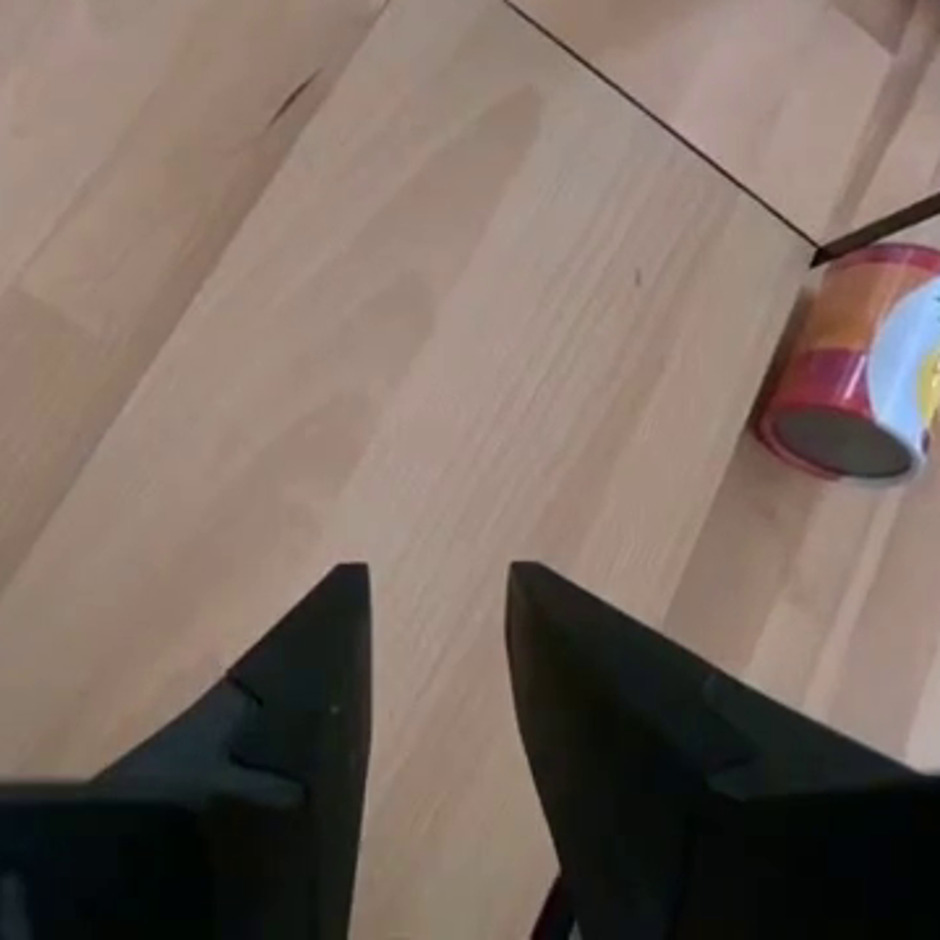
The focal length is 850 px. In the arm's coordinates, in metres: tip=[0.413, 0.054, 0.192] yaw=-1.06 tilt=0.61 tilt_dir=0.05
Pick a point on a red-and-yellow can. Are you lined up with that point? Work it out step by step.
Red-and-yellow can: pixel (865, 369)
Where the gripper would land, going straight down: (224, 622)
Gap right in the picture ≈ 0.240 m
Gap up in the picture ≈ 0.099 m
Picture right, in the arm's axes = (cos(yaw), sin(yaw)) = (cos(-1.06), sin(-1.06)) = (0.489, -0.872)
Picture up, in the arm's axes = (-sin(yaw), cos(yaw)) = (0.872, 0.489)
Move = gap right × picture right + gap up × picture up = 0.240 × (0.489, -0.872) + 0.099 × (0.872, 0.489) = (0.204, -0.161) m
Goal = tip + move = (0.413, 0.054) + (0.204, -0.161) = (0.617, -0.107) m
Distance to move = √(0.204² + (-0.161)²) = 0.260 m
Lined up (within 0.02 m)? 0.260 ≥ 0.02, so no
